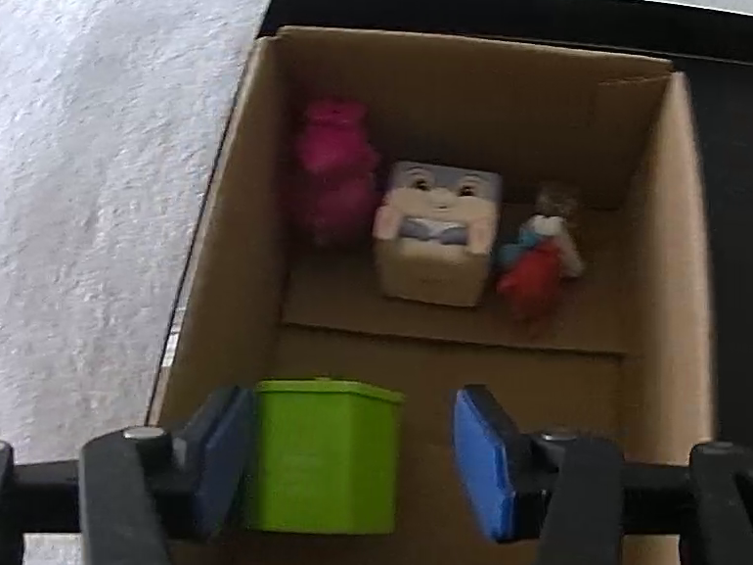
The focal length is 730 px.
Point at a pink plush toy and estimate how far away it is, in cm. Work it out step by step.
Position in the image: (331, 171)
Edge pixels: (330, 246), (342, 99)
Size in pixels = sqrt((342 - 330)^2 + (246 - 99)^2) = 147 px
Real size: about 5.4 cm
Depth = focal length * real size / size in pixels = 730 * 5.4 / 147 = 26.8 cm
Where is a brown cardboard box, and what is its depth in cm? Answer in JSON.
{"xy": [690, 259], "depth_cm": 20.0}
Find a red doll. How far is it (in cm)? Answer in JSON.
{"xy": [540, 259], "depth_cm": 25.9}
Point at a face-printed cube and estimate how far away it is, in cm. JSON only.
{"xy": [439, 241], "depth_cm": 25.1}
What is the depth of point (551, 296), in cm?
26.1
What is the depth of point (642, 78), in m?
0.232
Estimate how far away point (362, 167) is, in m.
0.263
